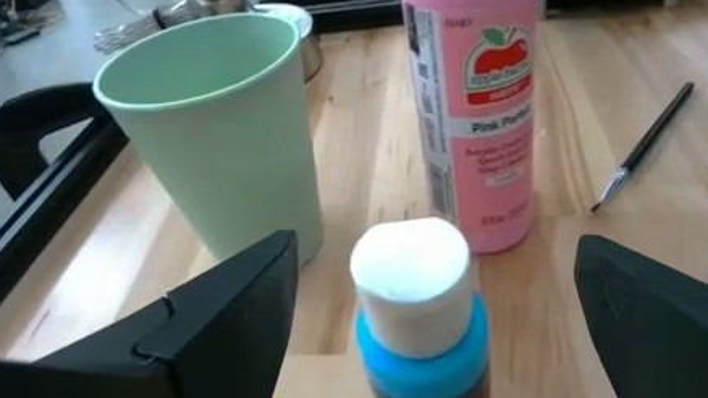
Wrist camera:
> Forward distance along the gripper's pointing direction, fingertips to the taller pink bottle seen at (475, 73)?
9.3 centimetres.
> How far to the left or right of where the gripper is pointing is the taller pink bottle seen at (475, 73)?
Right 1.9 centimetres.
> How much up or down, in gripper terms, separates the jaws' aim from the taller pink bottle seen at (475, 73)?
Up 2.6 centimetres.
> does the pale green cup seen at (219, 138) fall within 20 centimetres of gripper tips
Yes.
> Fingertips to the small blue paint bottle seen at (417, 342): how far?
2.0 centimetres.
